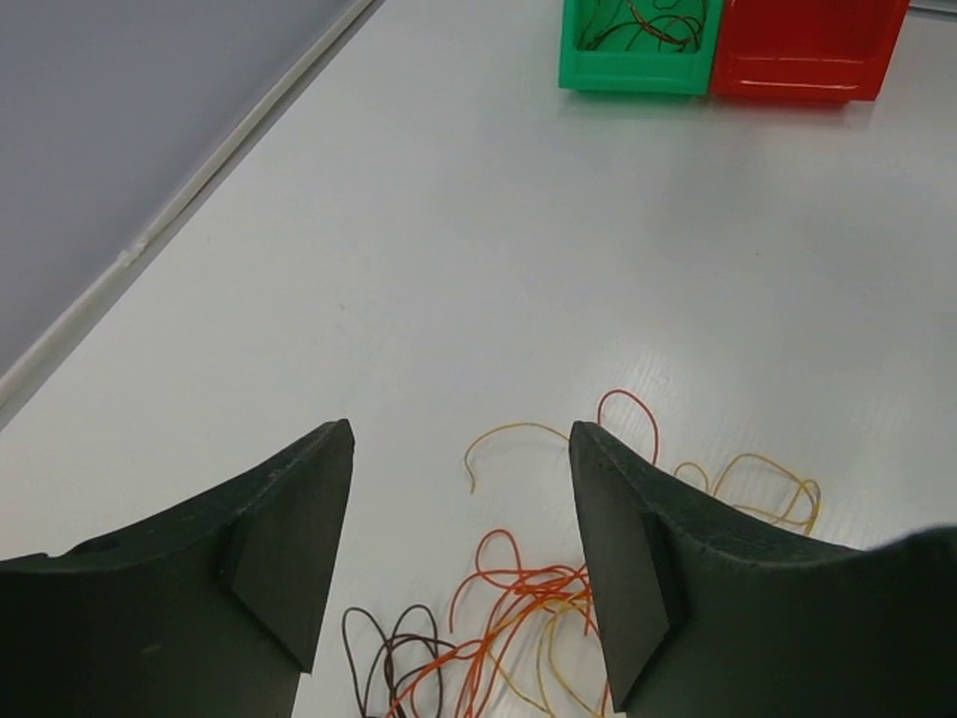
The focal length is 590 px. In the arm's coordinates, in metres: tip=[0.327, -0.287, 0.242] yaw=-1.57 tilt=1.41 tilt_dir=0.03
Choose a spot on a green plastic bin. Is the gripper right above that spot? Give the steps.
Green plastic bin: pixel (619, 60)
Going straight down, the gripper lands at: (543, 583)
Offset right in the picture ≈ 0.089 m
Offset up in the picture ≈ 0.387 m
Picture right, in the arm's axes = (cos(yaw), sin(yaw)) = (cos(-1.57), sin(-1.57)) = (0.001, -1.000)
Picture up, in the arm's axes = (-sin(yaw), cos(yaw)) = (1.000, 0.001)
Move = offset right × picture right + offset up × picture up = 0.089 × (0.001, -1.000) + 0.387 × (1.000, 0.001) = (0.387, -0.089) m
New position = tip + move = (0.327, -0.287) + (0.387, -0.089) = (0.714, -0.376) m
Distance to move = √(0.387² + (-0.089)²) = 0.397 m
Lined up (within 0.02 m)? 0.397 ≥ 0.02, so no
